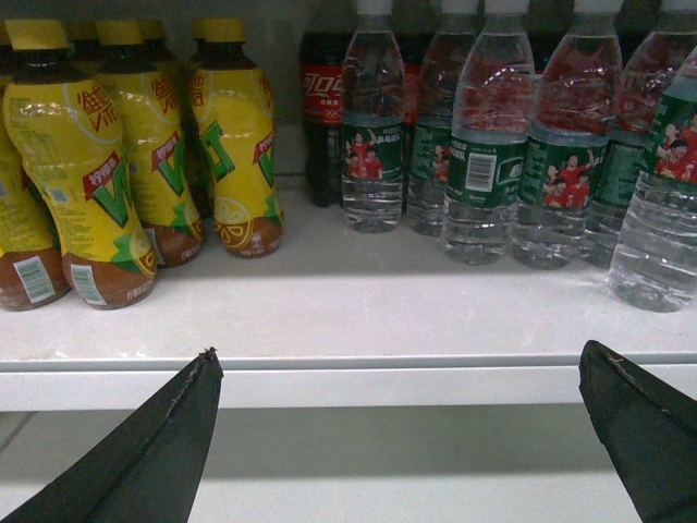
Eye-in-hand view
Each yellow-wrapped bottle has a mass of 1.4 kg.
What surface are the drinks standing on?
A white shelf
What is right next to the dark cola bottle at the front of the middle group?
A clear water bottle with a green label is right next to it.
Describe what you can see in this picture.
Several drink bottles stand on a white shelf, with yellow-wrapped ones on the left and clear ones with green labels on the right. Dark bottles with red labels are partly hidden behind the clear ones. Two dark gripper fingers reach in from the lower corners, and there is an empty pale surface below the shelf.
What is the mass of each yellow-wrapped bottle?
Each yellow-wrapped bottle has a mass of 1.4 kg.
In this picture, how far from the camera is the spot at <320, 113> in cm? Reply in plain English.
The camera's distance to the spot at <320, 113> comes out to 46.5 centimetres.
